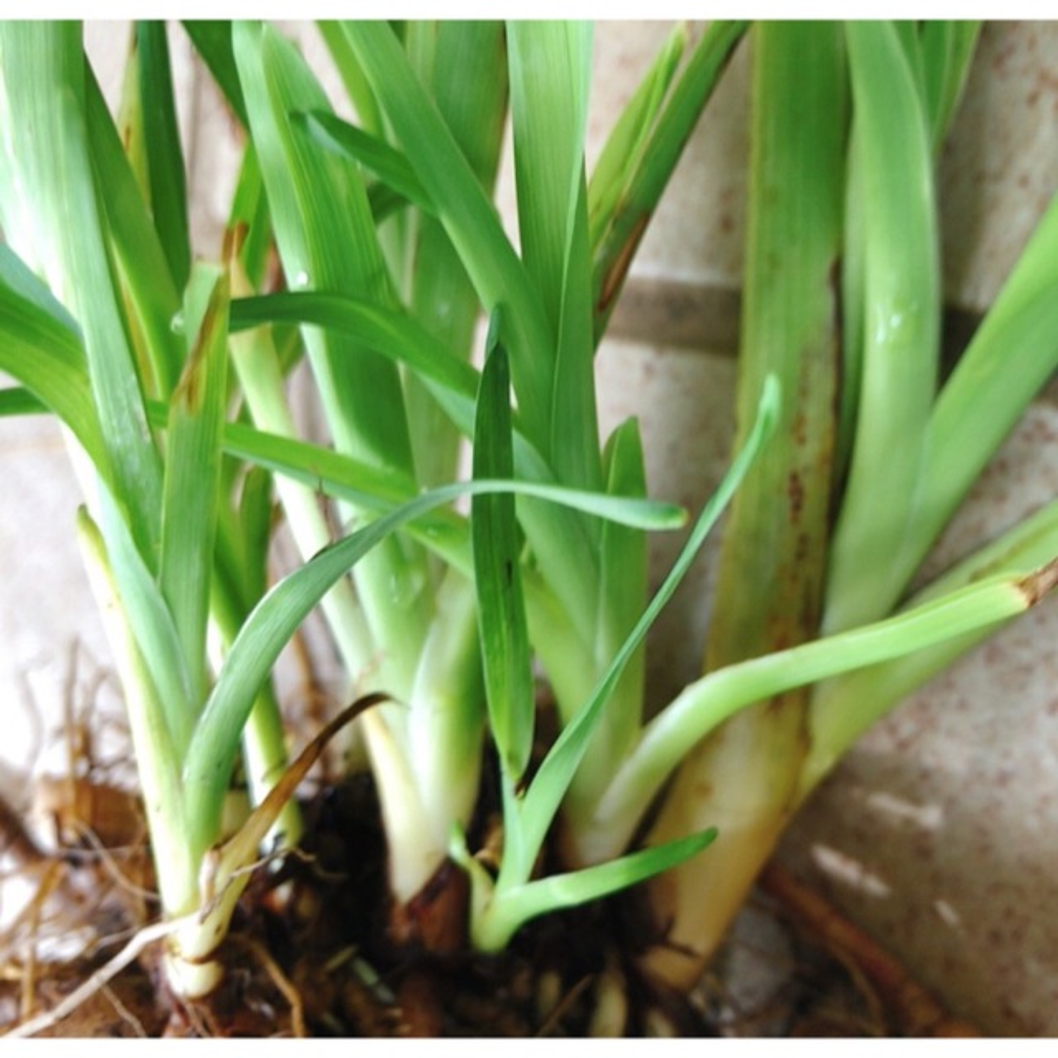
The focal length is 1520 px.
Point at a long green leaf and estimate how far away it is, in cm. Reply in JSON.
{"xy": [890, 329], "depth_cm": 25.9}
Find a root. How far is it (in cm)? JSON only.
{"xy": [865, 961], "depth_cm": 31.2}
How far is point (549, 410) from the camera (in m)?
0.24
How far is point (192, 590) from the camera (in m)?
0.24
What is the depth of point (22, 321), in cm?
21.7
